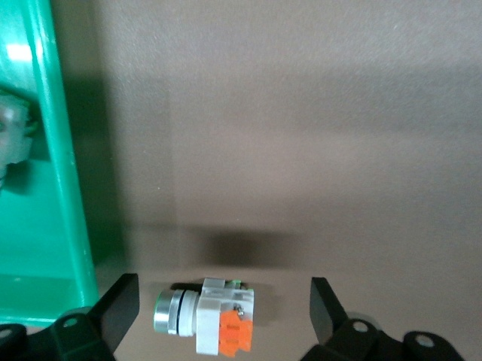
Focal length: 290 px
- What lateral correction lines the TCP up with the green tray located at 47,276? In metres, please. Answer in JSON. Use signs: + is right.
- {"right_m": -0.127}
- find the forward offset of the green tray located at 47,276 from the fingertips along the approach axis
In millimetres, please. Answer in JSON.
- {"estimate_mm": 38}
